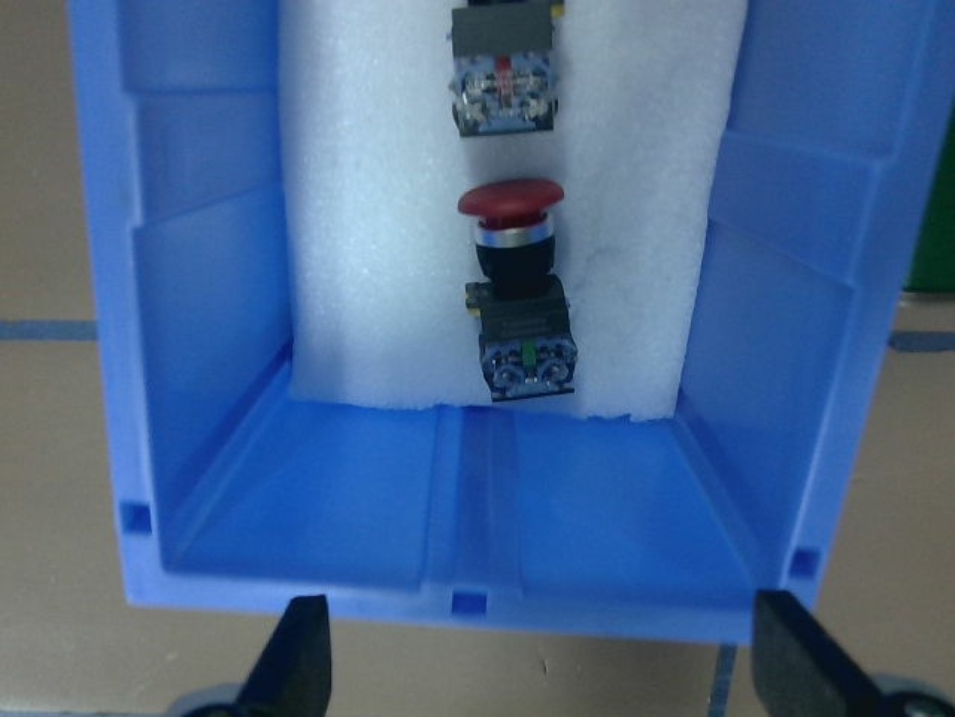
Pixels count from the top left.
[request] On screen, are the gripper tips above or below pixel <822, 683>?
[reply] above
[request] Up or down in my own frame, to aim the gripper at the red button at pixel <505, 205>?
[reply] up
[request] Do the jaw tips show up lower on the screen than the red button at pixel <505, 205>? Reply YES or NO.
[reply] YES
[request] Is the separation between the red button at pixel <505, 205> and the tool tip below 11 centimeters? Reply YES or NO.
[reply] NO
